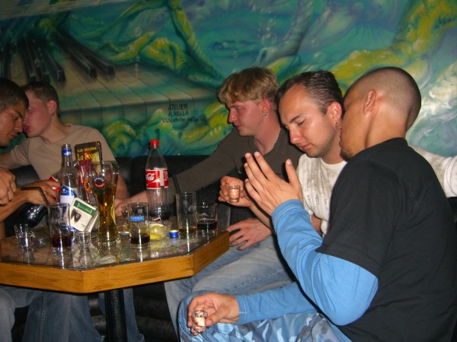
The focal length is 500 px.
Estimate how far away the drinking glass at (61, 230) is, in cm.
139.5
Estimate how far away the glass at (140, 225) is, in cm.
142.0
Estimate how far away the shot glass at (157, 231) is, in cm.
151.0
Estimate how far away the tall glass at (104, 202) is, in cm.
148.1
